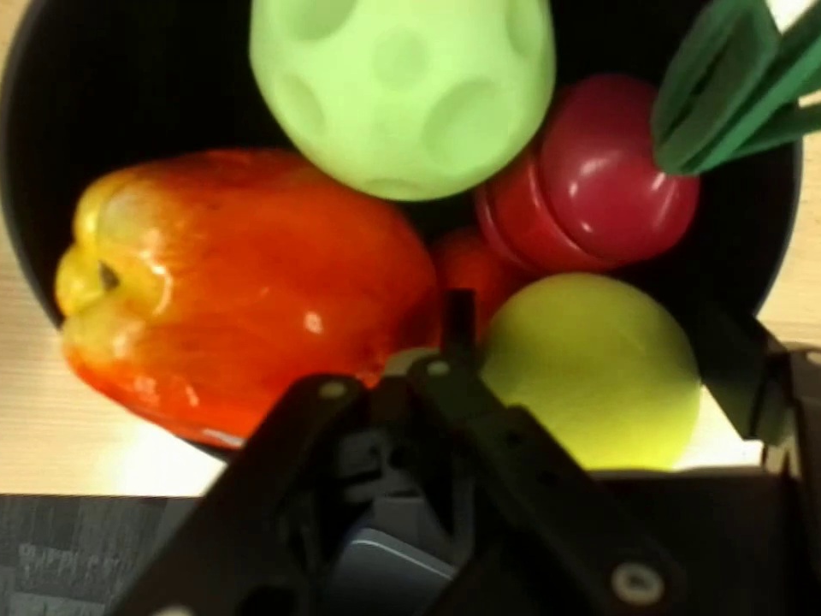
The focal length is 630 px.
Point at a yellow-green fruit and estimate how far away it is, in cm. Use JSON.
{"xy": [592, 368], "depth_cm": 14.4}
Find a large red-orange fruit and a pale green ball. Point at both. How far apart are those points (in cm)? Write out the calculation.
Large red-orange fruit: pixel (247, 291), depth ≈ 12.4 cm
Pale green ball: pixel (400, 112), depth ≈ 11.6 cm
Gap in the image plane ≈ 4.6 cm
Depth gap = 12.4 - 11.6 = 0.8 cm
Straight-line distance = sqrt(gap in the image plane^2 + depth gap^2) = sqrt(4.6^2 + 0.8^2) = 4.7 cm
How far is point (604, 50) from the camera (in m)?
0.165
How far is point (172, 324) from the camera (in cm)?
12.3
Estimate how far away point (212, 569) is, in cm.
7.5
